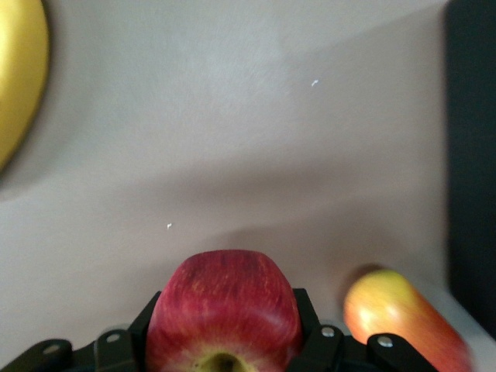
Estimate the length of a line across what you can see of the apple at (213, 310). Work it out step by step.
True size: about 5.8 cm
Opposite edges: (154, 310), (297, 310)
Size in the image = 297 - 154 = 143 px
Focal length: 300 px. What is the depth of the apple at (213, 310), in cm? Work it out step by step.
Depth = focal length * true size / size in the image = 300 * 5.8 / 143 = 12.2 cm
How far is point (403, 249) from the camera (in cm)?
23.0
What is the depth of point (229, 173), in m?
0.214
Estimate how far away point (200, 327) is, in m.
0.110
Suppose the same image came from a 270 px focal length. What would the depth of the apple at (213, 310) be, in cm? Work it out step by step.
Depth = focal length * true size / size in the image = 270 * 5.8 / 143 = 11.0 cm
